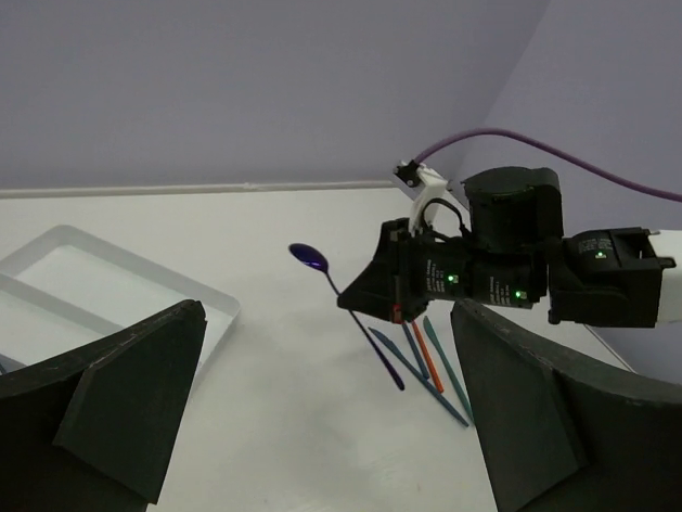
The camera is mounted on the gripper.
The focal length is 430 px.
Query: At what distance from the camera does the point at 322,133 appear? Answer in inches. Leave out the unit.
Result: 32.1
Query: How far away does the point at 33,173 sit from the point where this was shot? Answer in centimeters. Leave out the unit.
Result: 62.6
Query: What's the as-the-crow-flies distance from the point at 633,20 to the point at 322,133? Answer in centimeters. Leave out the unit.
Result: 56.1
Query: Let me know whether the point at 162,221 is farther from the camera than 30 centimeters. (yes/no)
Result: yes
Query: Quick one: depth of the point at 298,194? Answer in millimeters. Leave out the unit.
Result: 823
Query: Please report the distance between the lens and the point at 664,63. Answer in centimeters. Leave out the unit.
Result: 67.9
